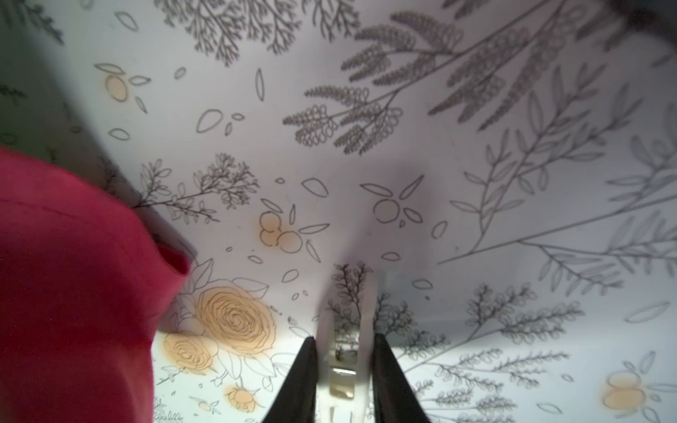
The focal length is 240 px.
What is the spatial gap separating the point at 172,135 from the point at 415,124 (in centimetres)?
7.8

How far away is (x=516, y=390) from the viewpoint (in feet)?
0.315

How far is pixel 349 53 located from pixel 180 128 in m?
0.059

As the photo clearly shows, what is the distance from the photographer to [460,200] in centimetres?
7.1

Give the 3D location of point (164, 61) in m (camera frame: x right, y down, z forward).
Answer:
(-0.053, -0.042, 0.071)

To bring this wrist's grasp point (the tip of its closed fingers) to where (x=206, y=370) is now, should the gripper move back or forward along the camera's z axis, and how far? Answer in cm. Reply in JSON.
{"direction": "forward", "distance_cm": 3.2}

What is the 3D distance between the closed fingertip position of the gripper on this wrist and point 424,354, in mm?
33

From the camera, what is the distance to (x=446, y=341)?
0.092 meters

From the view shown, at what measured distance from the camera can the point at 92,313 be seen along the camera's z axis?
87 mm

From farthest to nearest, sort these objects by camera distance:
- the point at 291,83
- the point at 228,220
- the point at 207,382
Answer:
the point at 207,382, the point at 228,220, the point at 291,83

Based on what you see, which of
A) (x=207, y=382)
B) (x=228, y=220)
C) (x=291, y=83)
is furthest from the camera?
(x=207, y=382)

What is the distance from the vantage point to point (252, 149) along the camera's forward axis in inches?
3.01

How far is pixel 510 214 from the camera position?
0.232 feet

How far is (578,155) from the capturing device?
0.062 meters

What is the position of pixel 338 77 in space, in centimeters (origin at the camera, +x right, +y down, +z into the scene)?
(-0.1, -3.5, 6.5)

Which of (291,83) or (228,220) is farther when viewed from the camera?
(228,220)

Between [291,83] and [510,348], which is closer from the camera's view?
[291,83]

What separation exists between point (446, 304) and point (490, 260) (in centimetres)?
2.2

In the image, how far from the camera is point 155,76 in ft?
0.239

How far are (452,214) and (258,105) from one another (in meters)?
0.067

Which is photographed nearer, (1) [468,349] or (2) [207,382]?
(1) [468,349]

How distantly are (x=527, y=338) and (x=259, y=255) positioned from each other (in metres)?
0.103

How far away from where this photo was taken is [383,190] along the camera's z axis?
0.074 metres

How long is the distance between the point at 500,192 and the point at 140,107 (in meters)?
0.116

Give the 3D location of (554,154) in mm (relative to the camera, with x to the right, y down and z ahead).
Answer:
(56, -15, 63)

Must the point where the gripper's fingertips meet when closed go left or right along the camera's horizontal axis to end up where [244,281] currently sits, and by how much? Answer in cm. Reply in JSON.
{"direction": "left", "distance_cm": 4.1}

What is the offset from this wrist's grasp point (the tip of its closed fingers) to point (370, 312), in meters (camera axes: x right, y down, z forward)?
(0.010, -0.016, -0.007)
